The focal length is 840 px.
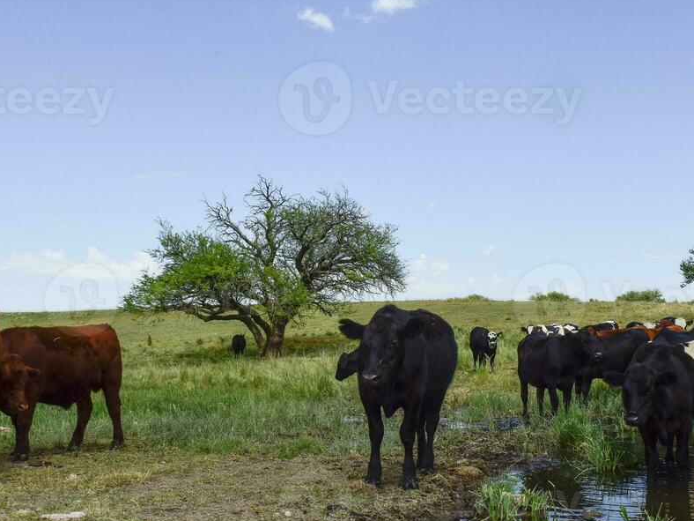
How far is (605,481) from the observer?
32.7 ft

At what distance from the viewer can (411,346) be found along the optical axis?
31.2ft

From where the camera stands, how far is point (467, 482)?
32.6 feet

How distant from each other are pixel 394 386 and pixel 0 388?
513cm

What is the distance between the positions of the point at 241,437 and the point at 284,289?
27856mm

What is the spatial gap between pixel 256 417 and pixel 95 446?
3312 mm

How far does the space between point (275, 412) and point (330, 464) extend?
510 cm

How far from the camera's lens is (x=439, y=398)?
1011 cm

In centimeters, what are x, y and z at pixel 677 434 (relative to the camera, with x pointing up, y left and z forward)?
(-214, -408, 1011)

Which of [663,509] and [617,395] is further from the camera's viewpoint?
[617,395]

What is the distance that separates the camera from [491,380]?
74.1 ft

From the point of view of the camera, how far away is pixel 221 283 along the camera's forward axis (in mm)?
39320

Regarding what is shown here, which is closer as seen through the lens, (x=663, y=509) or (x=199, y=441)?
(x=663, y=509)

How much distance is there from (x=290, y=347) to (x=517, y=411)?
27587 mm

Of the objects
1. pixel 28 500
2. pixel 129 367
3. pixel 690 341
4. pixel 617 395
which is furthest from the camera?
pixel 129 367

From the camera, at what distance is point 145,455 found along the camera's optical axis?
1124cm

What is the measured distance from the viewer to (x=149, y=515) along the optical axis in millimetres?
7439

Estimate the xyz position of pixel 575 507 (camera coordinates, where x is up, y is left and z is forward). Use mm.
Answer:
(-2627, -2434, 8699)

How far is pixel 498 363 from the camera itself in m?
27.7

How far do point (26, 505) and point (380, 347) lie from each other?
12.6 ft

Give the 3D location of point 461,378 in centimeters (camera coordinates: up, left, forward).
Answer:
(-338, -328, 2369)

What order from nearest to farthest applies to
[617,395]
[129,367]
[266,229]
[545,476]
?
[545,476]
[617,395]
[129,367]
[266,229]

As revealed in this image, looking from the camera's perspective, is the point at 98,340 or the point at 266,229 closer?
the point at 98,340
